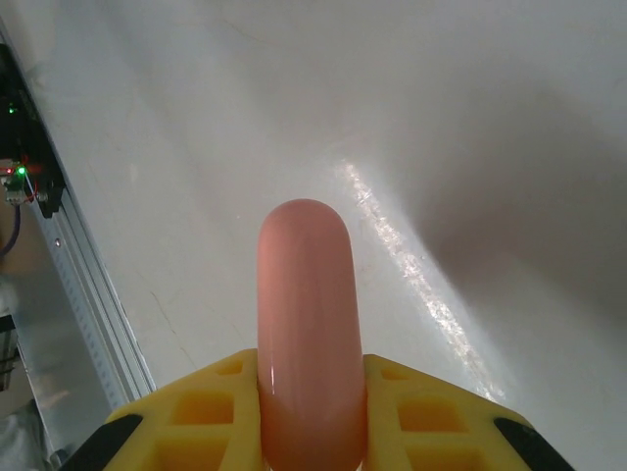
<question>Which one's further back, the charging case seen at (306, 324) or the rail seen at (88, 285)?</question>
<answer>In this photo, of the charging case seen at (306, 324) and the rail seen at (88, 285), the more distant one is the rail.</answer>
